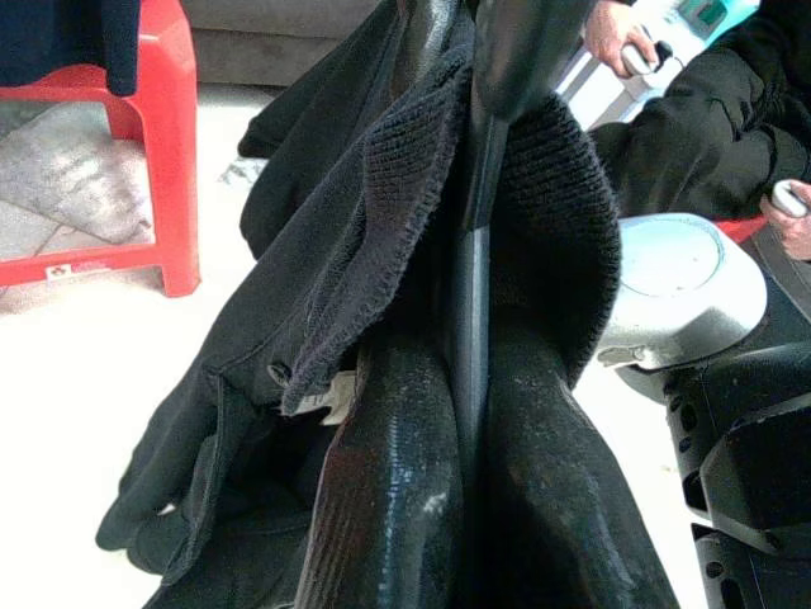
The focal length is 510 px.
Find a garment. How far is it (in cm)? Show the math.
Pixel: (707, 146)
Edges: (686, 67), (773, 183)
Apparent size = √((773 − 686)² + (183 − 67)²) = 145 px
Actual size ≈ 22.1 cm
Distance from the camera = focal length × actual size ÷ apparent size = 510 × 22.1 ÷ 145 = 77.7 cm
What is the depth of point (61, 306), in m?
0.735
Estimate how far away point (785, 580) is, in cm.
19.4
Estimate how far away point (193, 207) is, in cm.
71.0
